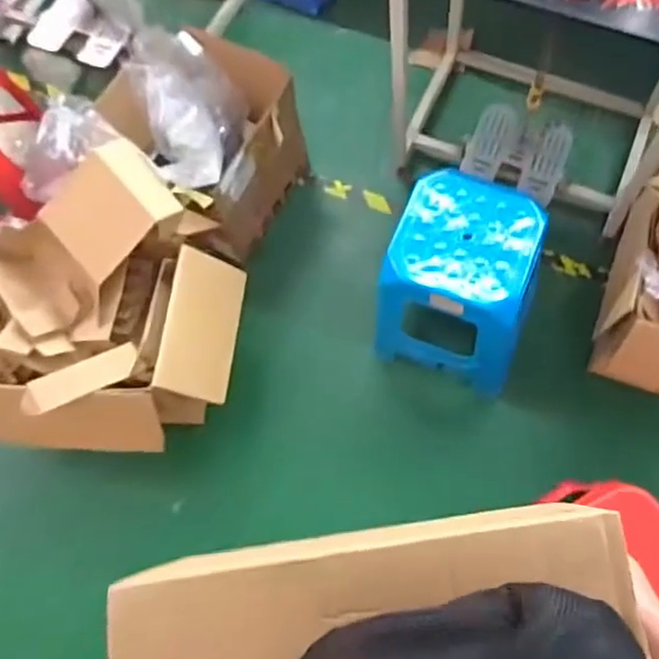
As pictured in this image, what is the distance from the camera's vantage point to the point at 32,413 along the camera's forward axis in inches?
53.53

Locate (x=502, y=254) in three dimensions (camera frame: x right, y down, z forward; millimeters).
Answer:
(350, -151, 1212)

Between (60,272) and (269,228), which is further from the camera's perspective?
(269,228)

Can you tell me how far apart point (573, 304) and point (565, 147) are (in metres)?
0.436

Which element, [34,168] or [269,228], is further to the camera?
[269,228]

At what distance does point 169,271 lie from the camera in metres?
1.454

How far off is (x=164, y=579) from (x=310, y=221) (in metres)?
1.387

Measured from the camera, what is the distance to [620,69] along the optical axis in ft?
5.596

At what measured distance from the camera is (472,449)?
175.8 centimetres

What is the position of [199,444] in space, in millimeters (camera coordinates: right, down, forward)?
(-322, 295, 1653)

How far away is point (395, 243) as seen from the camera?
126.0cm

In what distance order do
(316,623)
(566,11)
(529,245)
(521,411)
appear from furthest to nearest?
(521,411) → (529,245) → (566,11) → (316,623)

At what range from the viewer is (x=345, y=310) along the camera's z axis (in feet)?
5.902

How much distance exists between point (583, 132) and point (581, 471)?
0.972 meters

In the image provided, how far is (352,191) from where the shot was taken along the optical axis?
182.3 centimetres

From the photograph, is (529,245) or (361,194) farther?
(361,194)

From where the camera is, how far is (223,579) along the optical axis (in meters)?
0.531

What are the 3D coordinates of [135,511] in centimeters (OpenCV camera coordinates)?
(-45.9, 44.3, 158.5)

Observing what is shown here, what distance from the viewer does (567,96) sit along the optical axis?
5.213 feet

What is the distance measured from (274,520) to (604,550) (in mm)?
1343

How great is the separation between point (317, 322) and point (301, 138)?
53.2cm

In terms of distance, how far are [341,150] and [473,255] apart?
0.766 m

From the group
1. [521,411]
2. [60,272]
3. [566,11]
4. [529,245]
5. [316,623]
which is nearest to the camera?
[316,623]
